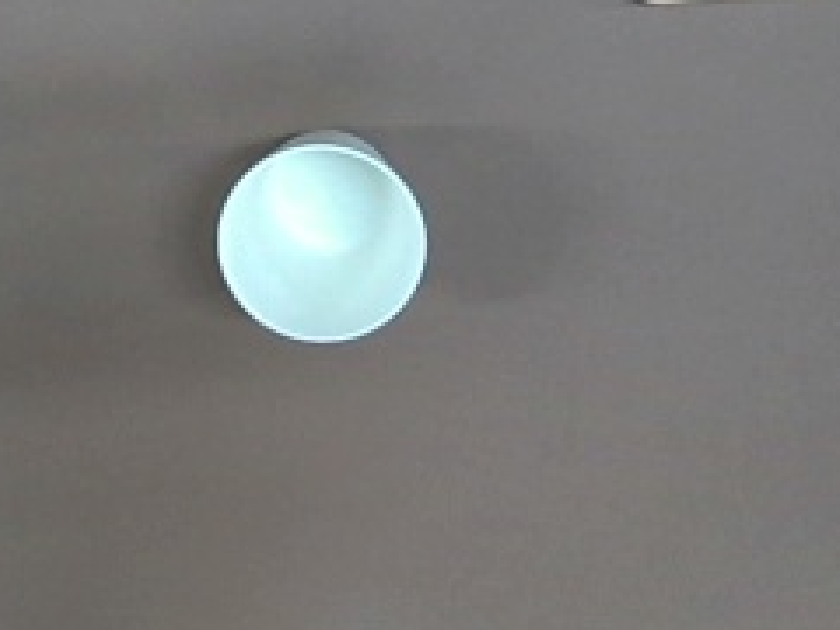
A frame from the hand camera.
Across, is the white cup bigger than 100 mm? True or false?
false
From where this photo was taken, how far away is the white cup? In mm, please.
approx. 566 mm
